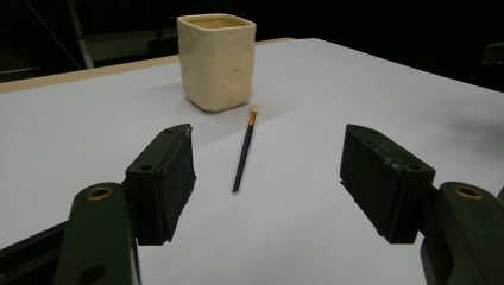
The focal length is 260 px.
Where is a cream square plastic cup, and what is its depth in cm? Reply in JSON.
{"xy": [215, 35], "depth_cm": 28.8}
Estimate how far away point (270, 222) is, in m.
0.215
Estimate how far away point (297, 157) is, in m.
0.288
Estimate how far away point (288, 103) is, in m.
0.390
